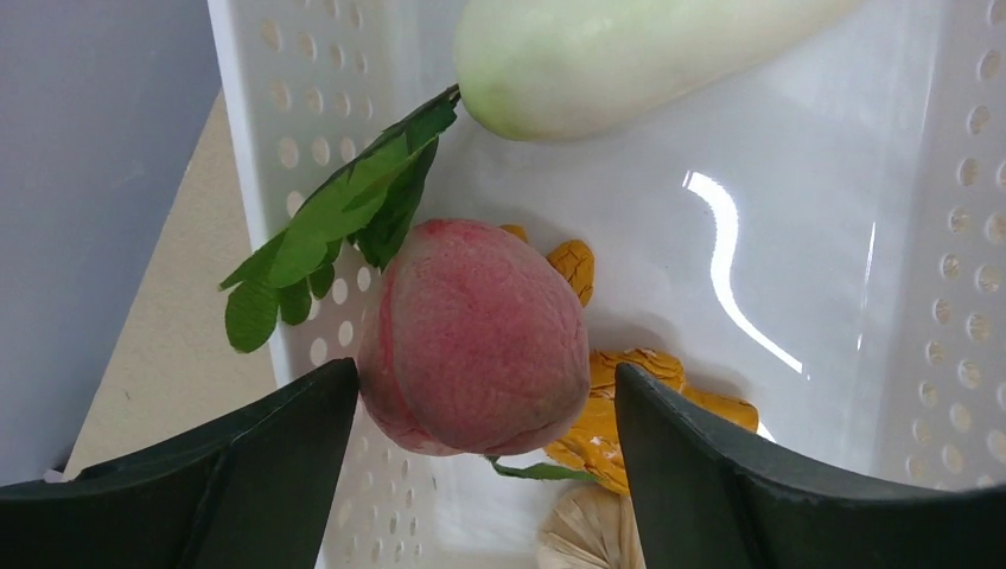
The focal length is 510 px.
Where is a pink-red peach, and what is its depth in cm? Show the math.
Location: (475, 339)
Endpoints: (473, 221), (473, 453)
Apparent size = 453 - 221 = 232 px
True size ≈ 6.4 cm
Distance = focal length * true size / apparent size = 510 * 6.4 / 232 = 14.1 cm
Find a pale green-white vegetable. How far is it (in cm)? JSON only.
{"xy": [617, 58], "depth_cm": 13.9}
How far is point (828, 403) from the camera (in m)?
0.198
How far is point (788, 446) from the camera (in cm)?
20.5
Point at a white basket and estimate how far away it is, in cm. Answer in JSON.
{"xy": [937, 237], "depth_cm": 16.2}
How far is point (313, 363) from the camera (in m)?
0.153
